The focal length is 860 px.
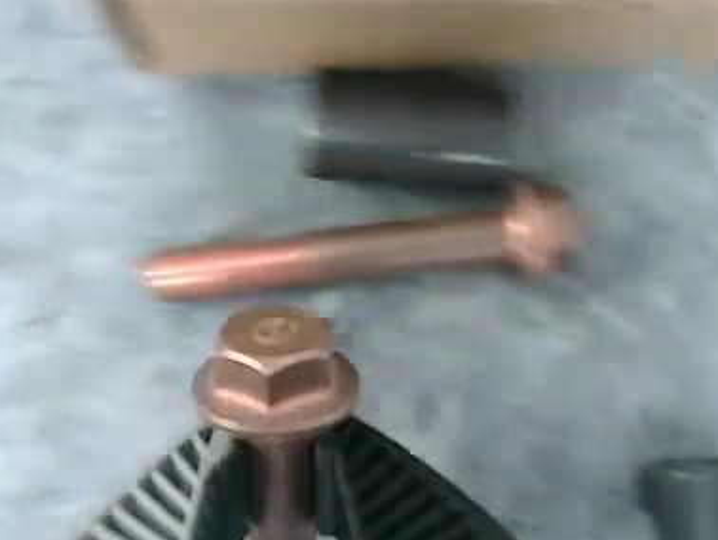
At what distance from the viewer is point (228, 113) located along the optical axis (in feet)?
0.549

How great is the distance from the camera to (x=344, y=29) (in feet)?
0.499

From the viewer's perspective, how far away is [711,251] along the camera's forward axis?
168 millimetres

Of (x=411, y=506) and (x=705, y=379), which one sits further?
(x=705, y=379)

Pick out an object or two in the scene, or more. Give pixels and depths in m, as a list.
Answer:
- black sleeve [407, 132]: 0.160 m

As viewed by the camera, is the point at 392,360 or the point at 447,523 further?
the point at 392,360

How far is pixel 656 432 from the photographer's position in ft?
0.540

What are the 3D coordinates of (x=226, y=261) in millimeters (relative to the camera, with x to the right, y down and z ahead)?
(-24, -2, 159)

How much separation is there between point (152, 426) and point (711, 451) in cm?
10.6

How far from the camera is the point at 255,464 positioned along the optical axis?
0.119 meters

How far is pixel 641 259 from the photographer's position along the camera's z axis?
0.168 m

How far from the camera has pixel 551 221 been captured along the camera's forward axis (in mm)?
160

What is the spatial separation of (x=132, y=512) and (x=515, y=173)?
0.096m

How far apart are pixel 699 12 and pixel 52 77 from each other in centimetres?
11.6

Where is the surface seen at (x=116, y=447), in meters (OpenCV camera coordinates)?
(-0.045, 0.033, 0.157)

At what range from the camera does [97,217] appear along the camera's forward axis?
0.163m

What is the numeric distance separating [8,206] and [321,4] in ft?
0.231

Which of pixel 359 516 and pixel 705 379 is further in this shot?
pixel 705 379
